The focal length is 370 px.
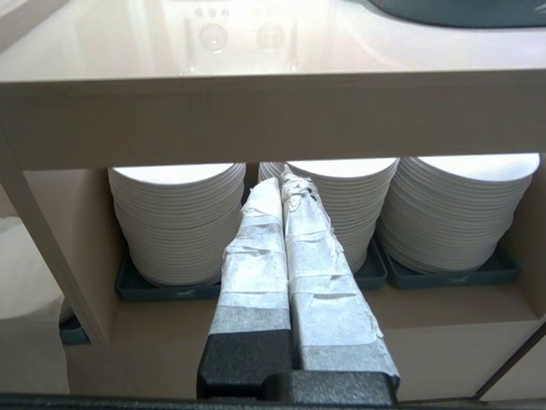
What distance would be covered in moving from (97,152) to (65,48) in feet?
0.38

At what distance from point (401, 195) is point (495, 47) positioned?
32.7 cm

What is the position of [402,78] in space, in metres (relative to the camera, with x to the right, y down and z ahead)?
(0.119, -0.116, 0.345)

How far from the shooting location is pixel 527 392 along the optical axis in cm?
95.1

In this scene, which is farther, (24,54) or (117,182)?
(117,182)

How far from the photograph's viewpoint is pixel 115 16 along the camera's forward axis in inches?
18.40

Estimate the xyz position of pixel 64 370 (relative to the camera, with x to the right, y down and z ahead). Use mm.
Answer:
(-384, 306, 650)

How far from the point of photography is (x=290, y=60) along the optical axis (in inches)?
14.14

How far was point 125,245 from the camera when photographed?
0.75 meters

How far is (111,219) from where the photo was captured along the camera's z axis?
664 millimetres

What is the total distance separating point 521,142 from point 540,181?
1.166ft

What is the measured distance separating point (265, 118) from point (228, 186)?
0.25m

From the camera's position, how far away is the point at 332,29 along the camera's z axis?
43.7 cm

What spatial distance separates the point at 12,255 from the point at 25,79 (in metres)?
0.51

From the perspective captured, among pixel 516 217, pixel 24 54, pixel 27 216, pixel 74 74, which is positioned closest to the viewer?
pixel 74 74

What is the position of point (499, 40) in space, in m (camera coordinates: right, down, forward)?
(0.249, -0.181, 0.418)

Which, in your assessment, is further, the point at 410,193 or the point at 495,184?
the point at 410,193

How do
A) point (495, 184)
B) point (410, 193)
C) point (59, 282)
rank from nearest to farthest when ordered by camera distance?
1. point (59, 282)
2. point (495, 184)
3. point (410, 193)

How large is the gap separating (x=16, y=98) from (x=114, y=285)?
0.43m

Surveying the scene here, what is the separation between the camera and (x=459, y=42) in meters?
0.41

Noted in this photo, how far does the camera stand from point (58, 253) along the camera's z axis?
0.47 metres

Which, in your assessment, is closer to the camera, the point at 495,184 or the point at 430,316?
the point at 495,184

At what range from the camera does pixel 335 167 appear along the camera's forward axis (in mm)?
572
